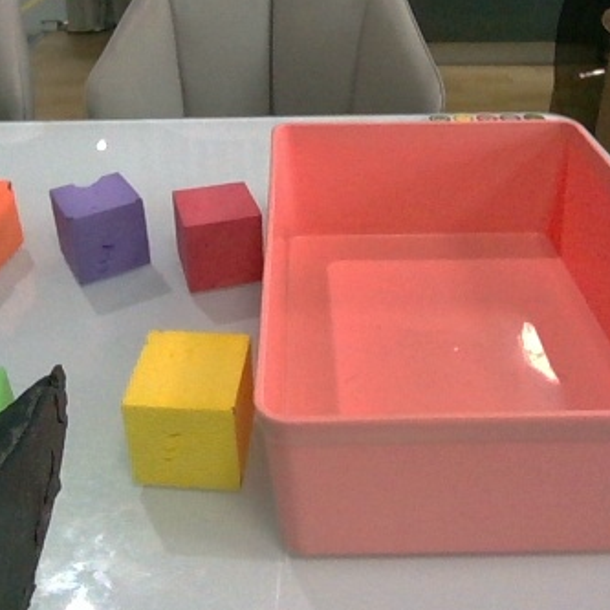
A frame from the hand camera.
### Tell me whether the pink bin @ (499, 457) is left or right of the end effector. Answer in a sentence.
To grasp the pink bin @ (499, 457), the jaws have to slide right.

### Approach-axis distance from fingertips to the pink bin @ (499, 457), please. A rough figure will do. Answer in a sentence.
The remaining forward travel before the fingers are even with the pink bin @ (499, 457) is 6 in.

